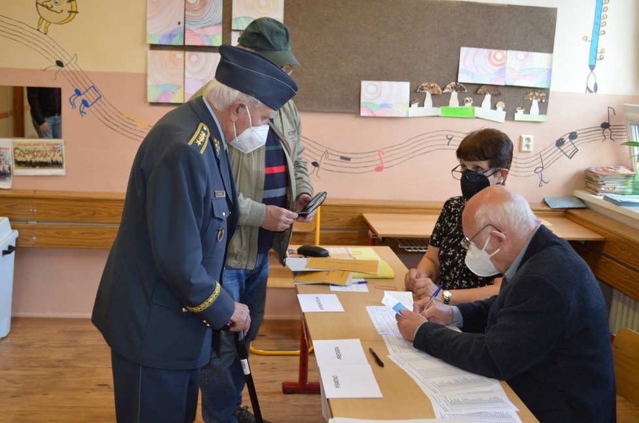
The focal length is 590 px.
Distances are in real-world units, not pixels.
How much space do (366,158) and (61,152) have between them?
191 cm

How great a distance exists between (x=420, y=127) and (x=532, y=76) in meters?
0.79

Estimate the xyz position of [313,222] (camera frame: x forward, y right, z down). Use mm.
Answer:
(3775, -40, 71)

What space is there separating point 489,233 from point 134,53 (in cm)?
266

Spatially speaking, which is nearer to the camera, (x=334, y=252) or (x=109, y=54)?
(x=334, y=252)

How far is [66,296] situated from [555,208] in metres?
3.27

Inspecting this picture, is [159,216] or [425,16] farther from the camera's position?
[425,16]

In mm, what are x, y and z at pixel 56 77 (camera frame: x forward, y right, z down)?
(3549, -1579, -804)

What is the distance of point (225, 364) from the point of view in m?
2.41

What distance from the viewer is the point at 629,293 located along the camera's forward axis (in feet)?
11.1

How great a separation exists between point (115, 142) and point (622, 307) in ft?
10.9

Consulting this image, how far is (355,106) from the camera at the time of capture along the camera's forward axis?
376 centimetres

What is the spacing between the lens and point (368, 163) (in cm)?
387

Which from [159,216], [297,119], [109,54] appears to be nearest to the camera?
[159,216]

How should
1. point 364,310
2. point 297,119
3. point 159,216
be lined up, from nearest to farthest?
point 159,216 → point 364,310 → point 297,119

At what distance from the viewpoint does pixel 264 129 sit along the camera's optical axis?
2.06m

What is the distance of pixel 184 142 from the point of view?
153 cm

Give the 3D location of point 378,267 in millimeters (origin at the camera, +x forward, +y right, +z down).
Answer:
(2529, 253, 240)

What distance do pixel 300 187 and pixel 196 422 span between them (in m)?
1.24

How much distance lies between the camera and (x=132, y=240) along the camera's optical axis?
164 centimetres

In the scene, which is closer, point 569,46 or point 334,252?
point 334,252

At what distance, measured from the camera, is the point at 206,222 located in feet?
5.42

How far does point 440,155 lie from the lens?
3.91m
